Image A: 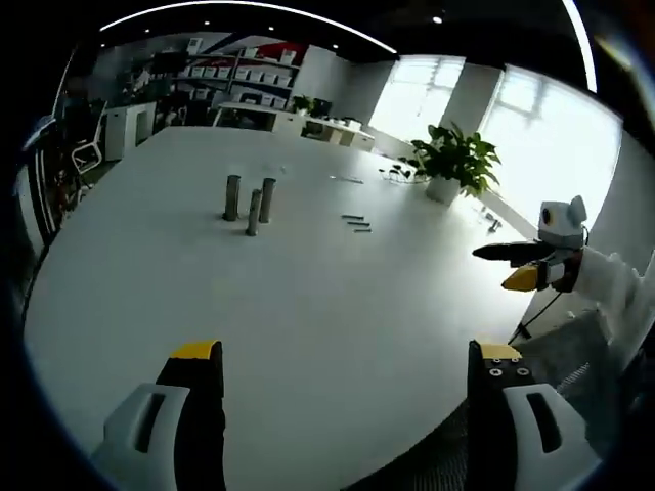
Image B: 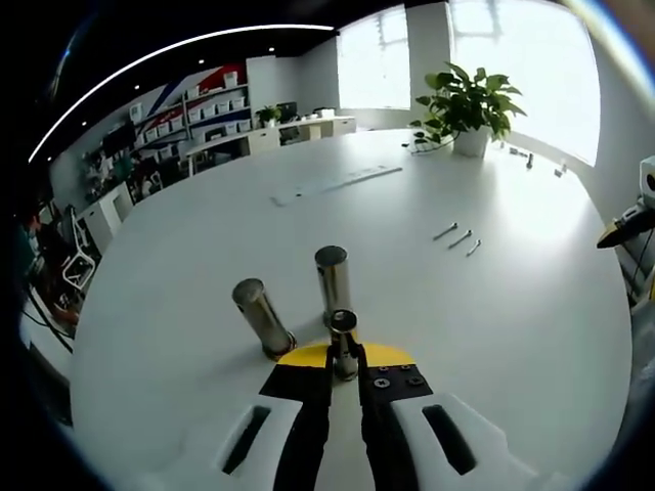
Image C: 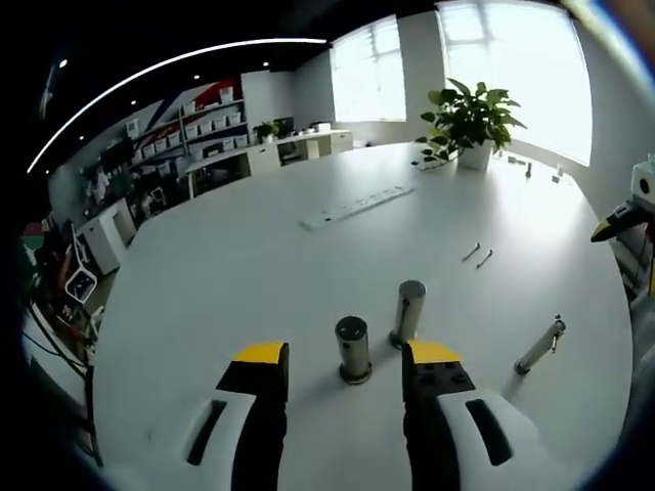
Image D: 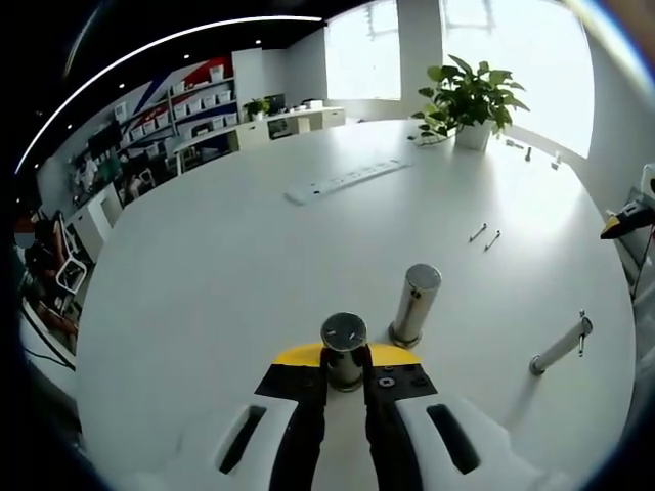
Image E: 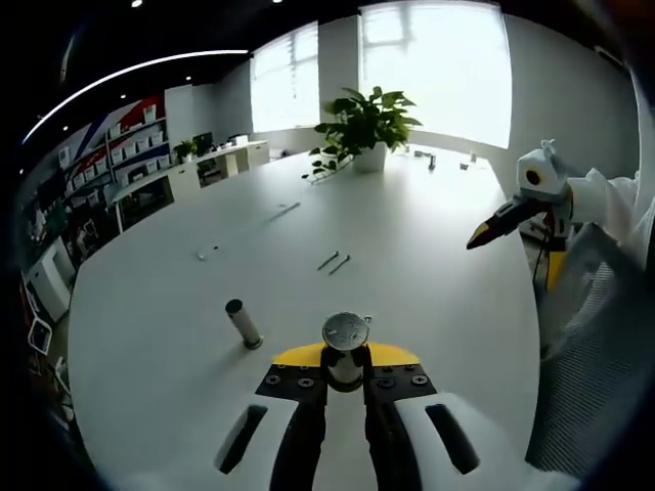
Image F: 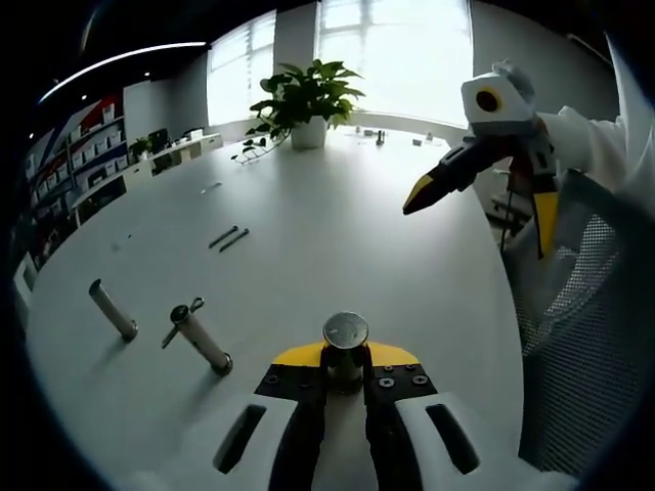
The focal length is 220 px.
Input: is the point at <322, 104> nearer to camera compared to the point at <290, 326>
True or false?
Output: False
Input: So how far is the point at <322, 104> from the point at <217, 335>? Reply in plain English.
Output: Taking depth into account, the point at <322, 104> and the point at <217, 335> are 719mm apart.
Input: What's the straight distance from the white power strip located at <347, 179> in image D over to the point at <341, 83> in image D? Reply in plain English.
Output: The segment joining the white power strip located at <347, 179> in image D and the point at <341, 83> in image D has a length of 3870mm.
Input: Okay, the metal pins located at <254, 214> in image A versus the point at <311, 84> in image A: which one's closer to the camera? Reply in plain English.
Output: Looking at the metal pins located at <254, 214> in image A and the point at <311, 84> in image A, the camera sits closer to the metal pins located at <254, 214> in image A.
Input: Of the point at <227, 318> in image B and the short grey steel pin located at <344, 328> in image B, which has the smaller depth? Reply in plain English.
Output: Of the point at <227, 318> in image B and the short grey steel pin located at <344, 328> in image B, the one in front from the camera's view is the short grey steel pin located at <344, 328> in image B.
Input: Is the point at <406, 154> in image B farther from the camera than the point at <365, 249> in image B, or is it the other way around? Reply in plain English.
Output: Of the point at <406, 154> in image B and the point at <365, 249> in image B, the one farther from the camera is the point at <406, 154> in image B.
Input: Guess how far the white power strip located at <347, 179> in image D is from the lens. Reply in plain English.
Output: From where the picture was taken, the white power strip located at <347, 179> in image D is about 372mm away.
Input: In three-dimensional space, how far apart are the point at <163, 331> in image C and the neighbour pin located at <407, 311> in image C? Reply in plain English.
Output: In the real scene, the point at <163, 331> in image C and the neighbour pin located at <407, 311> in image C are separated by 275mm, point to point.
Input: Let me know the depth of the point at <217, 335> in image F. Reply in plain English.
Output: In camera coordinates, the point at <217, 335> in image F has a depth of 146mm.
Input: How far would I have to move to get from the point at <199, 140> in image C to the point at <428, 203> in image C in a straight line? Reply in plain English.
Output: The 3D distance between the point at <199, 140> in image C and the point at <428, 203> in image C comes to 5378mm.
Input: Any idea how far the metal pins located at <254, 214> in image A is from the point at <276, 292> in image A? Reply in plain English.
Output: The straight-line distance between the metal pins located at <254, 214> in image A and the point at <276, 292> in image A is 121mm.
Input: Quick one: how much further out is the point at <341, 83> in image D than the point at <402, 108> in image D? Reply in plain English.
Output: Seen from the camera, the point at <341, 83> in image D lies further off than the point at <402, 108> in image D by about 619mm.
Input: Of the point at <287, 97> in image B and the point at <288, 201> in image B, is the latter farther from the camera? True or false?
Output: False
